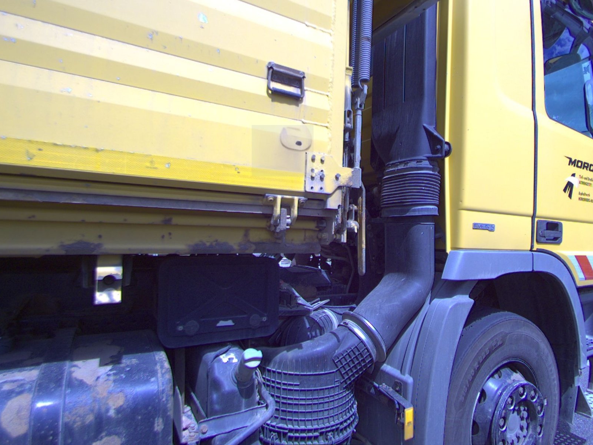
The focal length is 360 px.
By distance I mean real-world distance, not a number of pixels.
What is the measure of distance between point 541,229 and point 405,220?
0.85m

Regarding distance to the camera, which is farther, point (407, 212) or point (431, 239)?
point (431, 239)

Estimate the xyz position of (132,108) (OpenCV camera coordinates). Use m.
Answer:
(-0.55, -0.37, 1.29)

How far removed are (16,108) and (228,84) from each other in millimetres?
596

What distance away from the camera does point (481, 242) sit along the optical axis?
5.07 ft

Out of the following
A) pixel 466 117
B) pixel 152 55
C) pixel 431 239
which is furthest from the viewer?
pixel 431 239

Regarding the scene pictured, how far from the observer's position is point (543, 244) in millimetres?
1865

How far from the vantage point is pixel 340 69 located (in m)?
1.16

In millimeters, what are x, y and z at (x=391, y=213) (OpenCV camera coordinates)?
(434, -42, 1620)

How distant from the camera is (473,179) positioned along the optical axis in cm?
143

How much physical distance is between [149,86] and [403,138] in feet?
3.51

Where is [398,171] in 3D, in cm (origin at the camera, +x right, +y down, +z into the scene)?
(46, -22, 161)

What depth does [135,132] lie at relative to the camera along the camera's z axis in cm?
130

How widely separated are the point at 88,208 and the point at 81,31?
53 centimetres

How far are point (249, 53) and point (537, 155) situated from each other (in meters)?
1.52

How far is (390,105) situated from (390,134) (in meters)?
0.18

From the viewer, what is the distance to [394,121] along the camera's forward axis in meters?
1.72

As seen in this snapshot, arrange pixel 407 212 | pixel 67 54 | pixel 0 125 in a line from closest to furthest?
pixel 0 125 → pixel 67 54 → pixel 407 212

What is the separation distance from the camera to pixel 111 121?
1259mm

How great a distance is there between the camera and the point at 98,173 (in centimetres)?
122

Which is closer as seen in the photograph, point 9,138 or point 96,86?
point 9,138

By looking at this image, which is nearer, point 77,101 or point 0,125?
point 0,125

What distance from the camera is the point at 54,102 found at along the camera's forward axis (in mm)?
1148
